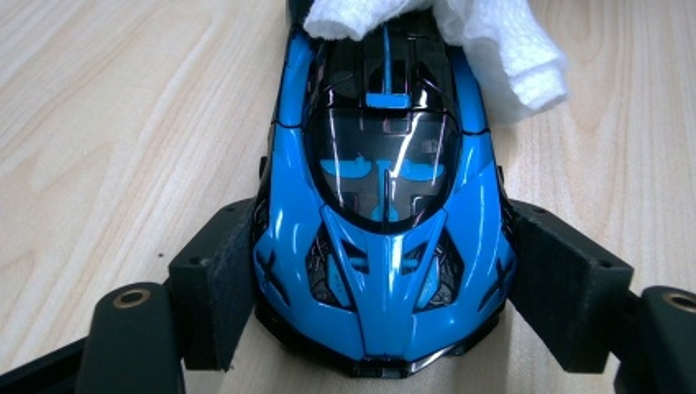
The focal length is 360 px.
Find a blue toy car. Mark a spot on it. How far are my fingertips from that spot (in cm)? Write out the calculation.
Where the fingertips would meet: pixel (378, 220), depth ≈ 11.4 cm
Blue toy car: pixel (383, 253), depth ≈ 7.5 cm
Ahead = object depth − fingertip depth = 7.5 − 11.4 = -3.9 cm
Right of the fingertips ≈ -0.2 cm
Down from the fingertips ≈ 0.4 cm
Total distance = √(ahead² + right² + down²) = √((-3.9)² + (-0.2)² + 0.4²) = 3.9 cm
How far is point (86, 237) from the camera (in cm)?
11.2
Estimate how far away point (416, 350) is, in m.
0.072
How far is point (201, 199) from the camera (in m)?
0.118
